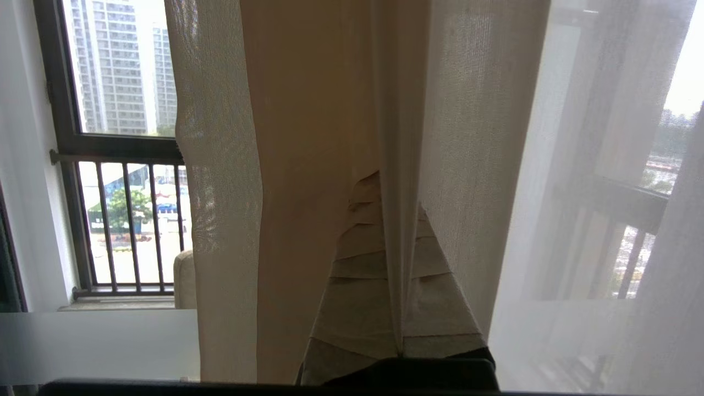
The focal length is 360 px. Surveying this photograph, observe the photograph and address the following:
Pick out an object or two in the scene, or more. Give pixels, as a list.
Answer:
- beige curtain (308,137)

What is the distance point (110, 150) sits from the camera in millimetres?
1818
